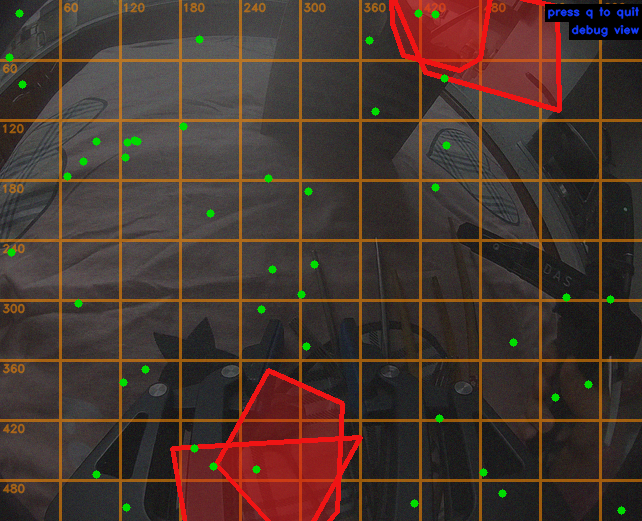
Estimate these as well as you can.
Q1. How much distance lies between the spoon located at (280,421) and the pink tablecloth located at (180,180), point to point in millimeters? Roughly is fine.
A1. 160

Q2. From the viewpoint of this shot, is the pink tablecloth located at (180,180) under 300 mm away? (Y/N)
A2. Y

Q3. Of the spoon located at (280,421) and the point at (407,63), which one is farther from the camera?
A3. point at (407,63)

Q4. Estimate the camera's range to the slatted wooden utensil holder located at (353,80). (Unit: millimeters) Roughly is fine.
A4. 157

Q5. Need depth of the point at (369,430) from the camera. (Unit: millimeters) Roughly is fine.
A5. 117

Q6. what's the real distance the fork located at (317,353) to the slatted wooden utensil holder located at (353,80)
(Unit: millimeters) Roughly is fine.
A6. 200

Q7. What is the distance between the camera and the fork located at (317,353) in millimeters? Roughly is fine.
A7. 129

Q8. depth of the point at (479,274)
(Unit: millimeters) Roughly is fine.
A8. 194

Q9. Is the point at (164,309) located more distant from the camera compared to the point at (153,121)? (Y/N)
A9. N

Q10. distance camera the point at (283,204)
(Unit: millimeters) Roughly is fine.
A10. 165

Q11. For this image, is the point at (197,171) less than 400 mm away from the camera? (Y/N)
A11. Y

